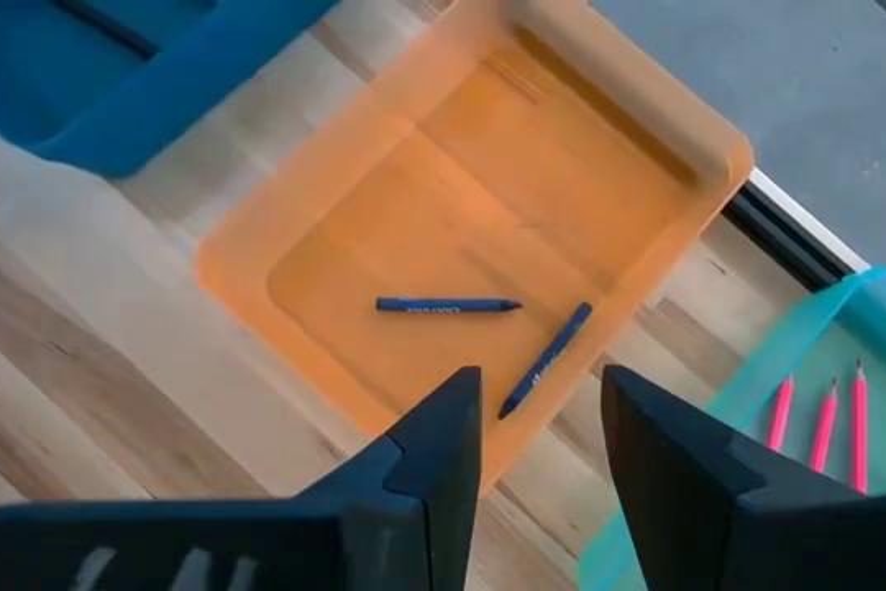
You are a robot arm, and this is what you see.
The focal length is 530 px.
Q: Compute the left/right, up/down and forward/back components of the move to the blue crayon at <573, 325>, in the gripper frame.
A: Right: 1.4 inches / down: 3.1 inches / forward: 8.3 inches
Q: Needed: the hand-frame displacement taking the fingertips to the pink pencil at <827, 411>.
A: Right: 7.9 inches / down: 5.2 inches / forward: 7.7 inches
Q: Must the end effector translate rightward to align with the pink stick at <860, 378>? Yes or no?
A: Yes
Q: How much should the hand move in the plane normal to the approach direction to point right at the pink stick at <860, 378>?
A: Right: 8.9 inches / down: 4.6 inches
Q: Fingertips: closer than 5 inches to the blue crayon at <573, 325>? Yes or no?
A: No
